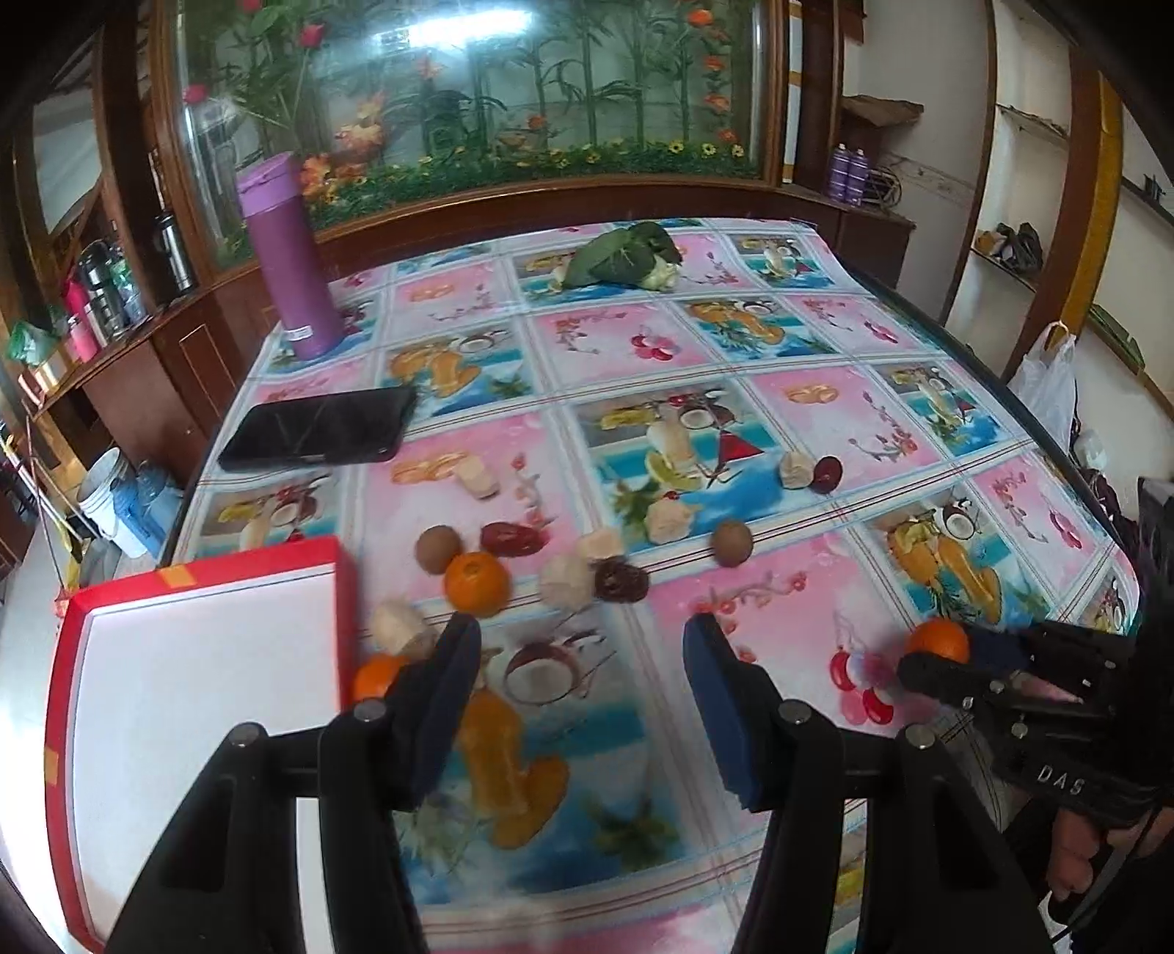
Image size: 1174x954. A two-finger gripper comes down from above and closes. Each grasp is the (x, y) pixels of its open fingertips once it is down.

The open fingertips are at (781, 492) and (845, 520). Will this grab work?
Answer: No

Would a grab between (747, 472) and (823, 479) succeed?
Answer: No

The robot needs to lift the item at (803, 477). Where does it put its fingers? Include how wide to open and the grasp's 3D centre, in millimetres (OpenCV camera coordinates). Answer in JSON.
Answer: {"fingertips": [[768, 479], [849, 476]], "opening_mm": 61, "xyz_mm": [143, -17, 255]}

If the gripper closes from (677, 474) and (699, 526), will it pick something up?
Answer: No

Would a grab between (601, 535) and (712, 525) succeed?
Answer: No

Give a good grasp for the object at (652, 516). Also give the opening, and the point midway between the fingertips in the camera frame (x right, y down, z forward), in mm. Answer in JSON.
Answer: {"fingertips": [[655, 499], [678, 556]], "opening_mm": 39, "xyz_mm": [46, 11, 238]}

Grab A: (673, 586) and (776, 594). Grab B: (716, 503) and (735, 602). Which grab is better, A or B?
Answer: B

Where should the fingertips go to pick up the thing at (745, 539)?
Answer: [[718, 508], [737, 595]]

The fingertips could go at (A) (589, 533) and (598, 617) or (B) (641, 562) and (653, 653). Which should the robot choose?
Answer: A

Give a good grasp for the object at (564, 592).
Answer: [[588, 513], [600, 643]]

